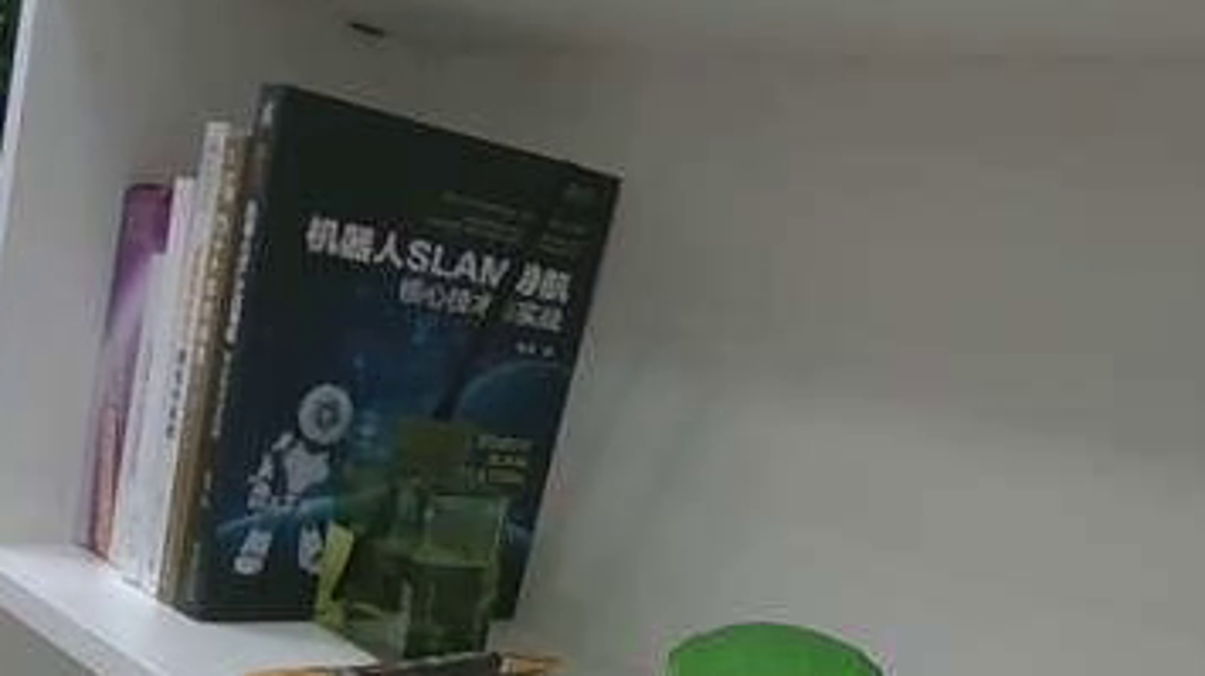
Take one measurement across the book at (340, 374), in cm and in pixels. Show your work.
Real size ~ 18.9 cm
Edge pixels: (214, 344), (553, 427)
Size in the image = sqrt((553 - 214)**2 + (427 - 344)**2) = 349 px
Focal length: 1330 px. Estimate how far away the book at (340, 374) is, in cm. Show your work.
Distance from the camera = focal length * real size / size in the image = 1330 * 18.9 / 349 = 72.0 cm
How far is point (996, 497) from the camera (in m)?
0.570
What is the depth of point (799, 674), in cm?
22.2
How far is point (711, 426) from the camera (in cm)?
68.1
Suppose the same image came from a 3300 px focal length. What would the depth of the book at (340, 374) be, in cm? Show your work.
Distance from the camera = focal length * real size / size in the image = 3300 * 18.9 / 349 = 178.7 cm
